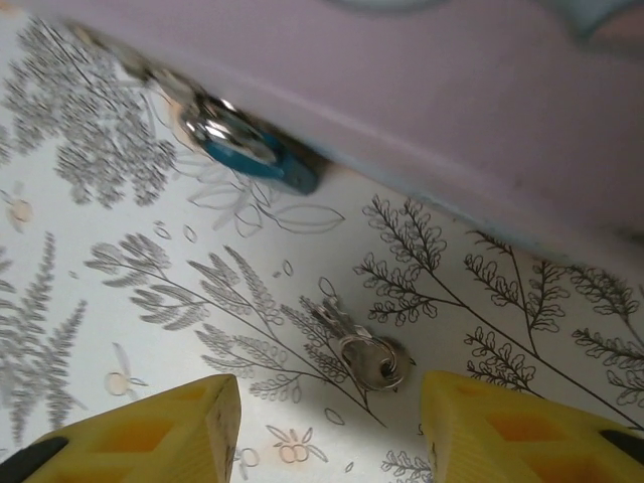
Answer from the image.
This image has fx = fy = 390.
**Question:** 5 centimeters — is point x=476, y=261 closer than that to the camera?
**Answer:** nope

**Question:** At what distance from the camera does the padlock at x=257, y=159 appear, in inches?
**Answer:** 3.3 inches

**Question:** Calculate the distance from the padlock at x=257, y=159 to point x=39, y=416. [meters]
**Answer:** 0.133 meters

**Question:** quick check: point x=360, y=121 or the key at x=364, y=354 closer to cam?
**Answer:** point x=360, y=121

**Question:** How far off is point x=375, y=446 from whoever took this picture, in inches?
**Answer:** 4.3 inches

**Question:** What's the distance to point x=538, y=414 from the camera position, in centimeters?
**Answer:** 7.0 centimeters

